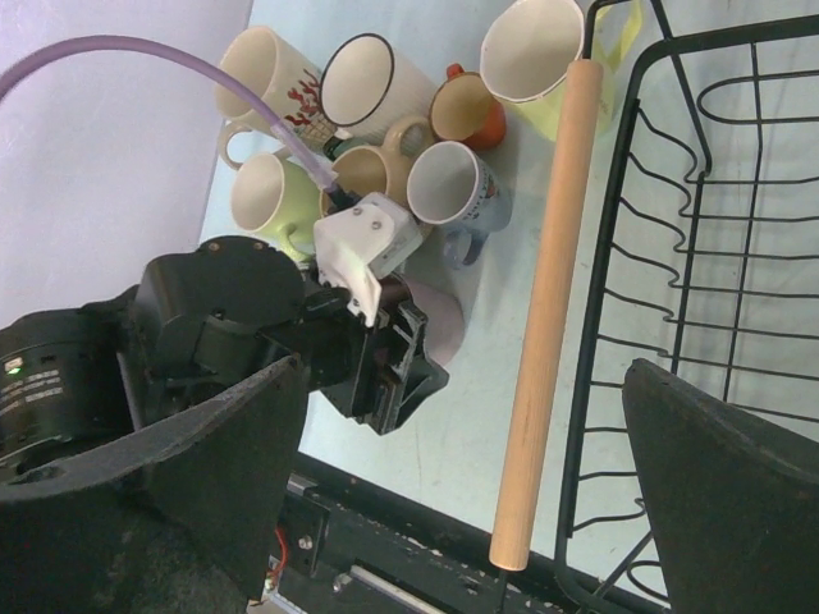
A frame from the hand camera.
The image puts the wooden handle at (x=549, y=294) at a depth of 26.3 centimeters.
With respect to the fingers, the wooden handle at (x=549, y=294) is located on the right.
